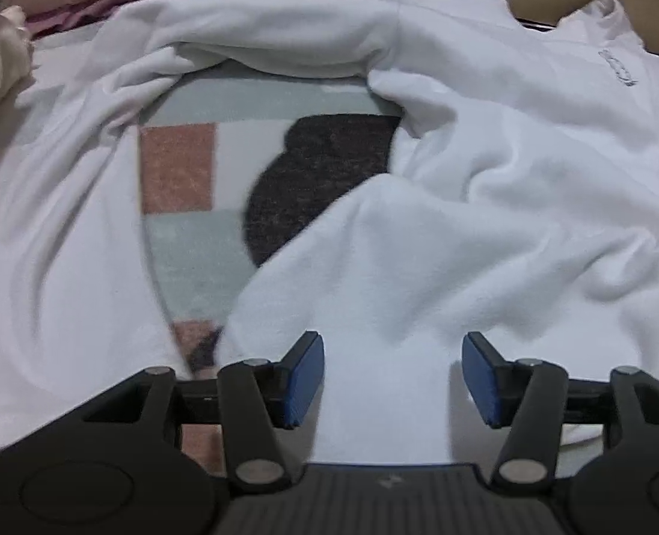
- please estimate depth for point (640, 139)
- 276 mm
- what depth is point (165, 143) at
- 253 mm
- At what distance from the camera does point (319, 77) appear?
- 298 mm
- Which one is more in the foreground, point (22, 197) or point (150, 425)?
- point (150, 425)
